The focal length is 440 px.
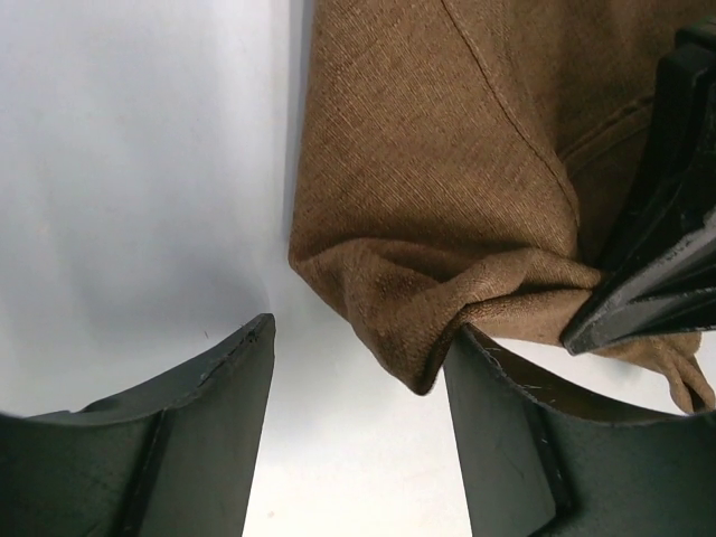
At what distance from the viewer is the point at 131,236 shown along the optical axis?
5.17 inches

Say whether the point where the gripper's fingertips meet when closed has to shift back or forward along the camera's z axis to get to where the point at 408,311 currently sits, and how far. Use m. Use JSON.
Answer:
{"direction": "back", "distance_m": 0.021}

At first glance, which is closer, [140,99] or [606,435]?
[606,435]

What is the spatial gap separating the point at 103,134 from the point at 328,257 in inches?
2.96

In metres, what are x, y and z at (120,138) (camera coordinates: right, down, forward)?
(-0.071, -0.038, 0.126)

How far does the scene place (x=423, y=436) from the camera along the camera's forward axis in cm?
18.7

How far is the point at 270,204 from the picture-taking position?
147mm

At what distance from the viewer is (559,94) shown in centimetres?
18.3

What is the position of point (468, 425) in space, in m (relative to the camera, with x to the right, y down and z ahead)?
(0.028, 0.041, 0.111)

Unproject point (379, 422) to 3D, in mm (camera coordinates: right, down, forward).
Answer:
(8, 64, 178)

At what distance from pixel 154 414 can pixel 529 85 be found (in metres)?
0.177

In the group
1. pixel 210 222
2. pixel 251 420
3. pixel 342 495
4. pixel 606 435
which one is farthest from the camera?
pixel 342 495

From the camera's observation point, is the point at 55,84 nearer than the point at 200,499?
No

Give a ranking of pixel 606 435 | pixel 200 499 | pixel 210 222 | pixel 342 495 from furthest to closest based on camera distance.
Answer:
pixel 342 495, pixel 210 222, pixel 200 499, pixel 606 435

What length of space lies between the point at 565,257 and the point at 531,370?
0.098 m

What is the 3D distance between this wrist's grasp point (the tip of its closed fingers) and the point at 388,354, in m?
0.025

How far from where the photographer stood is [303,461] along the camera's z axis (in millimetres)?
166

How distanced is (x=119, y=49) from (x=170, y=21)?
1.7 cm

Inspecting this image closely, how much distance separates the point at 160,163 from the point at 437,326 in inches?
3.83

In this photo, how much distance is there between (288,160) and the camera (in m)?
0.147

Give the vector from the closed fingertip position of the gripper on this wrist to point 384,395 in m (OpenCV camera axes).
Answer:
(0.012, 0.035, 0.027)

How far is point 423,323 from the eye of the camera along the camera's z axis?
12.6 cm

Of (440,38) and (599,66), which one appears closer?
(440,38)

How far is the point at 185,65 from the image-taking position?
129mm

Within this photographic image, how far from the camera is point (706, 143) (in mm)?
148

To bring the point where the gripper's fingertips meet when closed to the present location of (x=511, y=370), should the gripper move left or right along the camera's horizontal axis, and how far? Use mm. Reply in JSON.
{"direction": "right", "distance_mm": 34}
